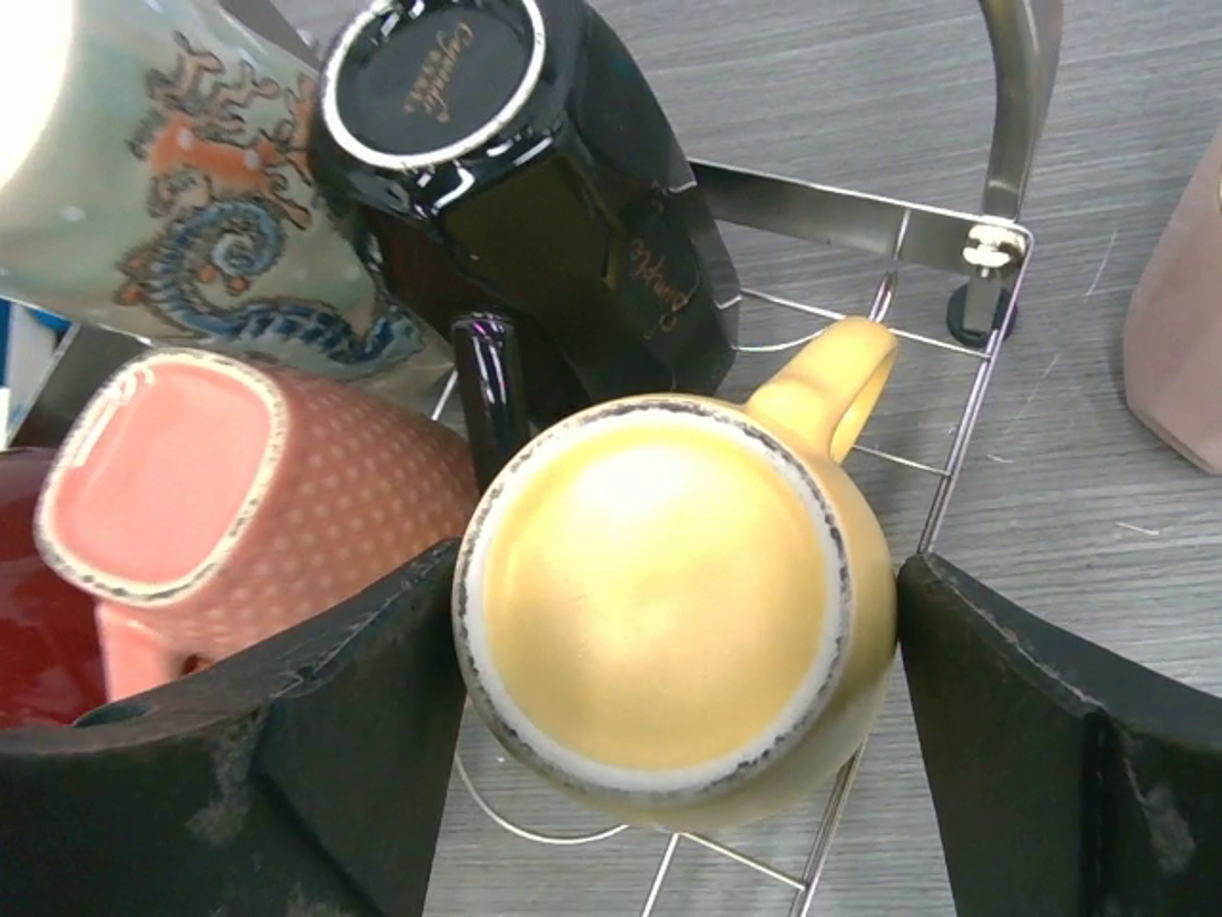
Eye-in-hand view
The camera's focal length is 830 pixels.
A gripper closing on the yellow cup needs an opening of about 0.063 metres.
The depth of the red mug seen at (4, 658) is 0.185 metres.
